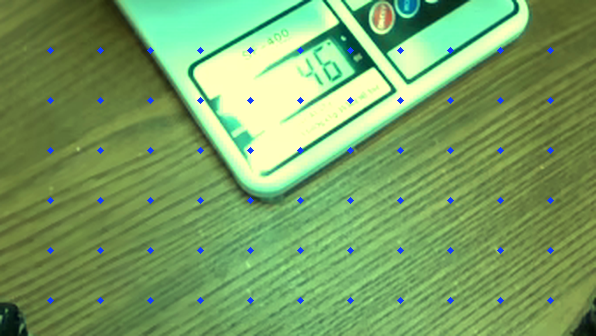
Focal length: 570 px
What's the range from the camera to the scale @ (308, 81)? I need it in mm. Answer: around 233 mm
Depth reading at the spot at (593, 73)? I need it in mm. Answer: around 257 mm
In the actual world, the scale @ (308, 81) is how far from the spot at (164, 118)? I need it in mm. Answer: around 65 mm
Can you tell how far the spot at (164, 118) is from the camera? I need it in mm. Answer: around 247 mm
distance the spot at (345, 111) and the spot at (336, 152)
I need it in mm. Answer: around 17 mm
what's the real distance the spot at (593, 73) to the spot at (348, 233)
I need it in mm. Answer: around 137 mm
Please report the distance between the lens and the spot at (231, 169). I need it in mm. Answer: around 223 mm
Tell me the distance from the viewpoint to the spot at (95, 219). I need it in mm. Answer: around 231 mm
